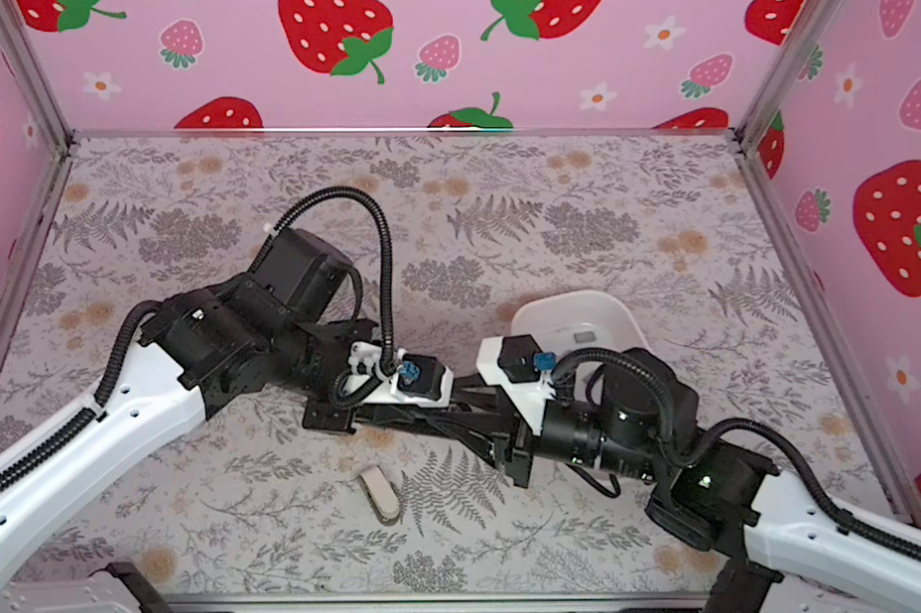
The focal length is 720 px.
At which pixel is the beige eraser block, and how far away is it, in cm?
(375, 483), 84.3 cm
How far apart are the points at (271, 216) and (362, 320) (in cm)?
50.6
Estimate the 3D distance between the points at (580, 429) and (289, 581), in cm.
39.2
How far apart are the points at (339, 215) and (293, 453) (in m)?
0.378
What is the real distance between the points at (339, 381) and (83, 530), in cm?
43.7
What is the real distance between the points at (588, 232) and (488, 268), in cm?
17.3
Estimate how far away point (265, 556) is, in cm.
81.6
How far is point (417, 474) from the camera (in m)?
0.876
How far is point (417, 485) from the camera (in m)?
0.867
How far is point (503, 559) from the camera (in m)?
0.816
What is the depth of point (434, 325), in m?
1.005
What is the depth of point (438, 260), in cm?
107.4
